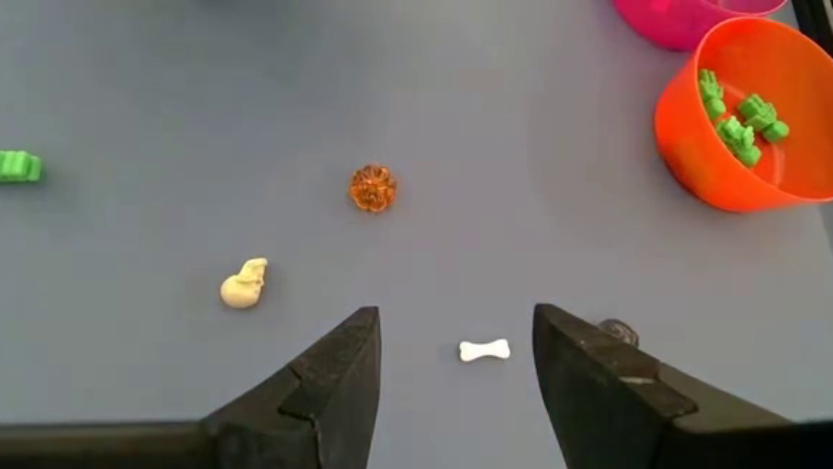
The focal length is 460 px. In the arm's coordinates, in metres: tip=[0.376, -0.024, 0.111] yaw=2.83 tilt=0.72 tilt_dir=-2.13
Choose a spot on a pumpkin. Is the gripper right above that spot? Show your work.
Pumpkin: at (372, 187)
Where the gripper would land: (383, 373)
Offset right in the picture ≈ -0.010 m
Offset up in the picture ≈ 0.088 m
Picture right, in the arm's axes = (cos(yaw), sin(yaw)) = (cos(2.83), sin(2.83)) = (-0.952, 0.307)
Picture up, in the arm's axes = (-sin(yaw), cos(yaw)) = (-0.307, -0.952)
Move = offset right × picture right + offset up × picture up = -0.010 × (-0.952, 0.307) + 0.088 × (-0.307, -0.952) = (-0.017, -0.087) m
Goal = tip + move = (0.376, -0.024) + (-0.017, -0.087) = (0.359, -0.111) m
Distance to move = √((-0.017)² + (-0.087)²) = 0.089 m
Lined up (within 0.02 m)? 0.089 ≥ 0.02, so no
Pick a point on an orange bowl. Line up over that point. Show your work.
Orange bowl: at (776, 107)
Where the gripper would land: (383, 373)
Offset right in the picture ≈ 0.256 m
Offset up in the picture ≈ 0.173 m
Picture right, in the arm's axes = (cos(yaw), sin(yaw)) = (cos(2.83), sin(2.83)) = (-0.952, 0.307)
Picture up, in the arm's axes = (-sin(yaw), cos(yaw)) = (-0.307, -0.952)
Move = offset right × picture right + offset up × picture up = 0.256 × (-0.952, 0.307) + 0.173 × (-0.307, -0.952) = (-0.297, -0.086) m
Goal = tip + move = (0.376, -0.024) + (-0.297, -0.086) = (0.079, -0.110) m
Distance to move = √((-0.297)² + (-0.086)²) = 0.309 m
Lined up before moving (within 0.02 m)? 0.309 ≥ 0.02, so no
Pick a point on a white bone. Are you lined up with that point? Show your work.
White bone: at (484, 349)
Where the gripper would land: (383, 373)
Offset right in the picture ≈ 0.048 m
Offset up in the picture ≈ 0.011 m
Picture right, in the arm's axes = (cos(yaw), sin(yaw)) = (cos(2.83), sin(2.83)) = (-0.952, 0.307)
Picture up, in the arm's axes = (-sin(yaw), cos(yaw)) = (-0.307, -0.952)
Move = offset right × picture right + offset up × picture up = 0.048 × (-0.952, 0.307) + 0.011 × (-0.307, -0.952) = (-0.049, 0.004) m
Goal = tip + move = (0.376, -0.024) + (-0.049, 0.004) = (0.327, -0.020) m
Distance to move = √((-0.049)² + 0.004²) = 0.049 m
Lined up (within 0.02 m)? 0.049 ≥ 0.02, so no
